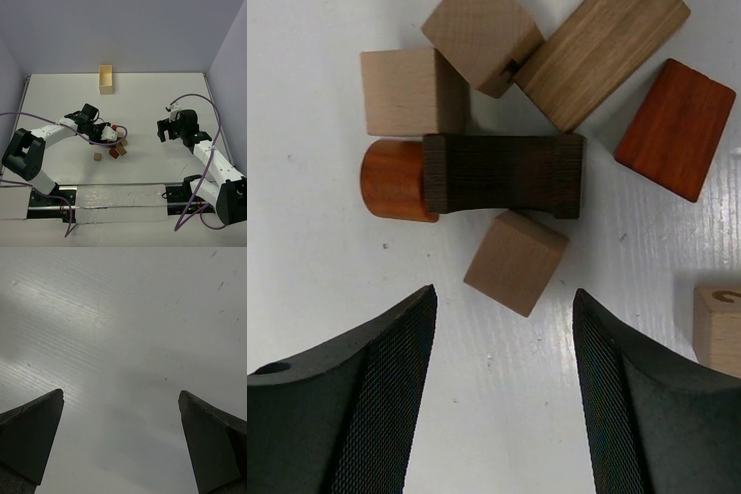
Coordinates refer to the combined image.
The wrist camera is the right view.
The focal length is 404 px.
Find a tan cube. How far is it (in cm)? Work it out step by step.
Pixel: (515, 261)
Edge pixels: (496, 299), (536, 221)
Apparent size = sqrt((536 - 496)^2 + (299 - 221)^2) = 88 px
Real size ≈ 3.6 cm
Distance from the camera = focal length * real size / apparent size = 404 * 3.6 / 88 = 16.5 cm
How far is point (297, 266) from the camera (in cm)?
21.2
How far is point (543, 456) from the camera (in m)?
0.208
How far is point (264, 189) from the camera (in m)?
0.205
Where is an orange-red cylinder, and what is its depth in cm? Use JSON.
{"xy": [394, 181], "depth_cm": 16.8}
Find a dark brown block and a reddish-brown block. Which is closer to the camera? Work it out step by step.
Dark brown block: at (502, 175), depth ≈ 16.5 cm
Reddish-brown block: at (674, 129), depth ≈ 13.5 cm
Compare the depths: 13.5 < 16.5
Closer to the camera: reddish-brown block
